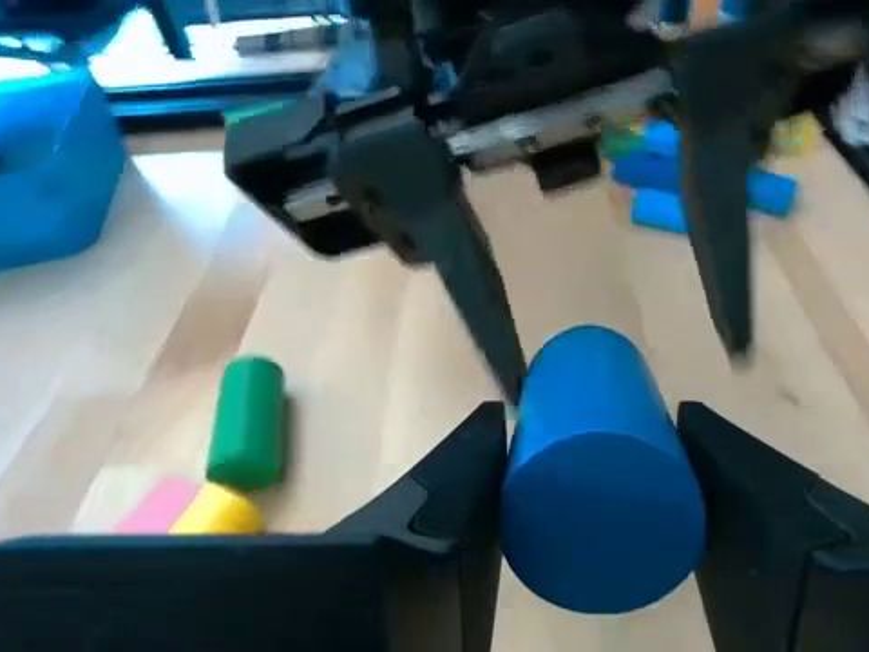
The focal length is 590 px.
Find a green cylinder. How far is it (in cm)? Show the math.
Pixel: (247, 450)
Edge pixels: (216, 419), (282, 427)
Size in the image = sqrt((282 - 216)**2 + (427 - 419)**2) = 66 px
Actual size ~ 2.9 cm
Distance from the camera = focal length * actual size / size in the image = 590 * 2.9 / 66 = 25.9 cm
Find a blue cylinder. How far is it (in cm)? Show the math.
Pixel: (605, 518)
Edge pixels: (507, 469), (690, 469)
Size in the image = 690 - 507 = 183 px
Actual size ~ 2.4 cm
Distance from the camera = focal length * actual size / size in the image = 590 * 2.4 / 183 = 7.7 cm
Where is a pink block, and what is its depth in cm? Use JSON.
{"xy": [149, 518], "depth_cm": 24.9}
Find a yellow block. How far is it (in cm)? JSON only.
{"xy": [221, 513], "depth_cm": 23.5}
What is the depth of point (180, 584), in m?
0.04
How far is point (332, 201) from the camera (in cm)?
17.4
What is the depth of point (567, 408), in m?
0.09
